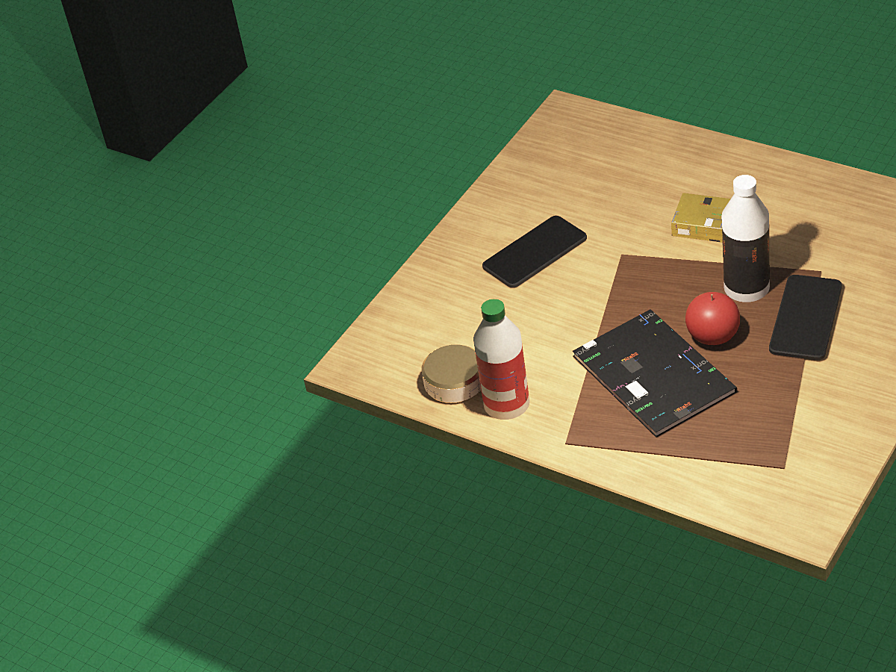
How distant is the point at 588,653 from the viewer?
10.443 ft

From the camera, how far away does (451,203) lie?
13.352 ft

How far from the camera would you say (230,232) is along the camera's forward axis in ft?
13.419

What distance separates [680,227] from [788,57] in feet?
5.478

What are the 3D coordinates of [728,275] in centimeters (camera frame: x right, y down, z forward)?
(38.6, -8.4, 263.2)

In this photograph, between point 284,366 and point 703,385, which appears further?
point 284,366

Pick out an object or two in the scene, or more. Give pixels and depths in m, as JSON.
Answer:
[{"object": "book", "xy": [654, 372], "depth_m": 2.556}]

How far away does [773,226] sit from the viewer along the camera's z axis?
2756 mm

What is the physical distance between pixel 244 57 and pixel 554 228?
1.878 m

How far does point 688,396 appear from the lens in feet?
8.257

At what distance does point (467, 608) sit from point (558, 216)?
80.4cm

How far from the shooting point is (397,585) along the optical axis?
3.338 m

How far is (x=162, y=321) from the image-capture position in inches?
153.99

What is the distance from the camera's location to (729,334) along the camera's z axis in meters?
2.560

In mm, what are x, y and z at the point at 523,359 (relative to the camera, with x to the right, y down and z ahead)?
(98, 31, 2500)

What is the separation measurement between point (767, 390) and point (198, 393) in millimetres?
1528

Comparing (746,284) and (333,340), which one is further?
(333,340)
